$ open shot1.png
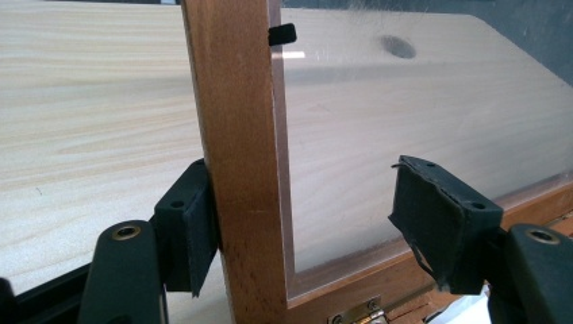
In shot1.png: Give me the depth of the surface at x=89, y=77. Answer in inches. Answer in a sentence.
It's about 8.5 inches away.
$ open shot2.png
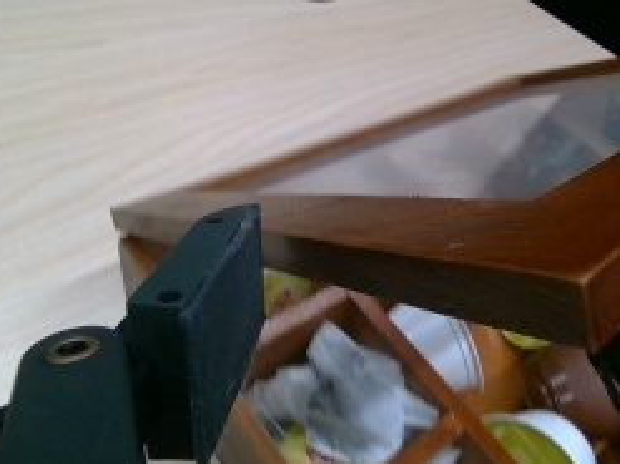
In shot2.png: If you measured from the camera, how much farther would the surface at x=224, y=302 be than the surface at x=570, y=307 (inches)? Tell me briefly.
Roughly 0.9 inches farther from the camera.
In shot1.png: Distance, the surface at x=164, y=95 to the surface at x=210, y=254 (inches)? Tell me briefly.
Close to 7.0 inches.
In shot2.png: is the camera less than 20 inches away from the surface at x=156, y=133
Yes
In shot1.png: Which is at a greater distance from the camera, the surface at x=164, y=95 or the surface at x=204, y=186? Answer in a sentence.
The surface at x=164, y=95 is the farther one.
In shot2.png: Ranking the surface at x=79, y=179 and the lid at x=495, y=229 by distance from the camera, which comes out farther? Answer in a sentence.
The surface at x=79, y=179 is the farther one.
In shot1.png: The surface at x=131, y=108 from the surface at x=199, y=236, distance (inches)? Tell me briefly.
~6.7 inches
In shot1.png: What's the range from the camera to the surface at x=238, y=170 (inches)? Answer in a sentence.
The depth is 2.9 inches.
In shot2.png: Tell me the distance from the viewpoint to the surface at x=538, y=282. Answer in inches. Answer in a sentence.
I'd estimate 2.4 inches.
